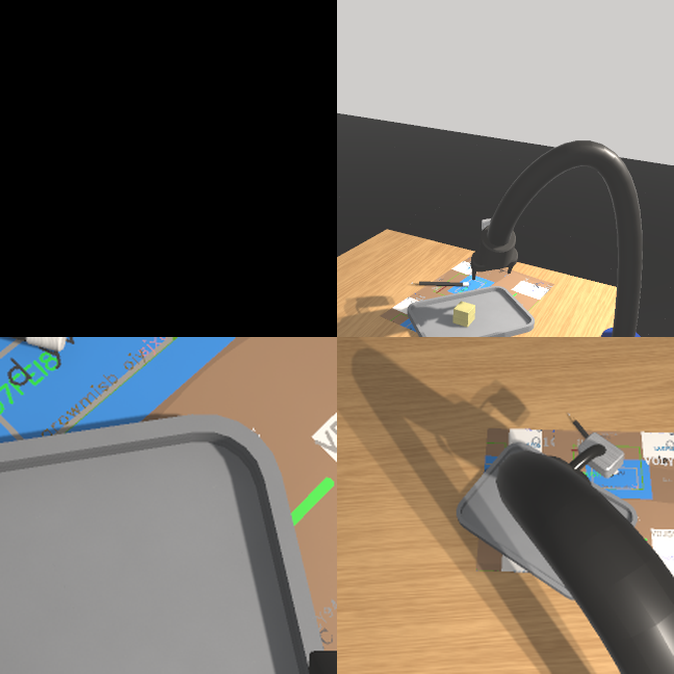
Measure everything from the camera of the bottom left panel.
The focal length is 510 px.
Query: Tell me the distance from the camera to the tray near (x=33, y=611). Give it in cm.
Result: 18 cm
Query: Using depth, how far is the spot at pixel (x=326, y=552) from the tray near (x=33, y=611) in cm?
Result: 12 cm
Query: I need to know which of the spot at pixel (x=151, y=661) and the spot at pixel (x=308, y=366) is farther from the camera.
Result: The spot at pixel (x=308, y=366)
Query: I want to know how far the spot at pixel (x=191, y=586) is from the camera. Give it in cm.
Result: 19 cm
